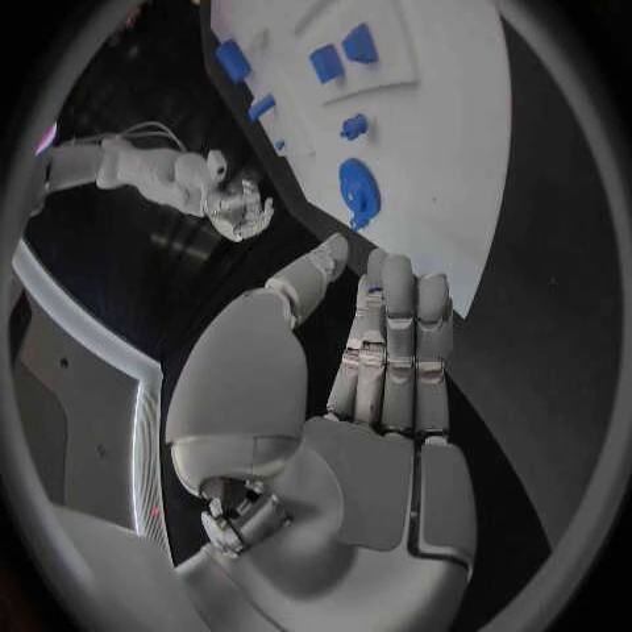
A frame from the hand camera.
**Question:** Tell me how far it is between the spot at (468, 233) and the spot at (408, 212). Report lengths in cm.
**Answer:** I'd say 5.9 cm.

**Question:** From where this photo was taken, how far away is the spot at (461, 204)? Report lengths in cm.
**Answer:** Maybe 8.8 cm.

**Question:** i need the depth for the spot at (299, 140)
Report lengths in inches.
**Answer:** The depth is 8.1 in.

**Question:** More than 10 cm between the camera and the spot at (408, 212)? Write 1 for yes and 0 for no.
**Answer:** 1

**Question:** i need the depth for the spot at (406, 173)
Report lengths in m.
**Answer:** Approximately 0.114 m.

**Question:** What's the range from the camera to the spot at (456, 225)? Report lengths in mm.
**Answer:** Depth: 102 mm.

